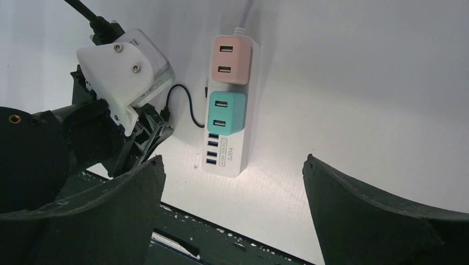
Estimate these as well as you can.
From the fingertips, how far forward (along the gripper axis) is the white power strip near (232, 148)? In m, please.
0.075
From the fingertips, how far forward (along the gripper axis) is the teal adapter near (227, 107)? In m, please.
0.074
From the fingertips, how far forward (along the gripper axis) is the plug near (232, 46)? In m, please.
0.109
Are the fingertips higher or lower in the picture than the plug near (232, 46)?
lower
